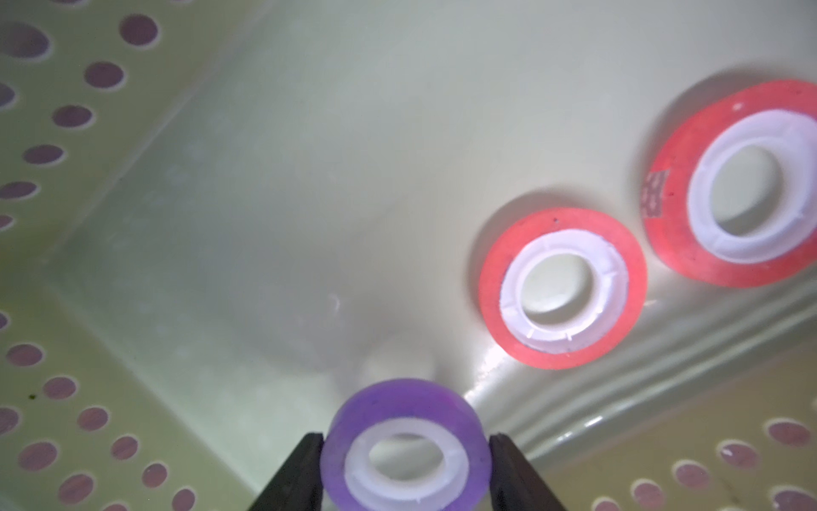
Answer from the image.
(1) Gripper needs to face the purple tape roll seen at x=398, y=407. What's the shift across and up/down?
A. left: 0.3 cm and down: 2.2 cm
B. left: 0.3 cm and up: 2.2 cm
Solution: B
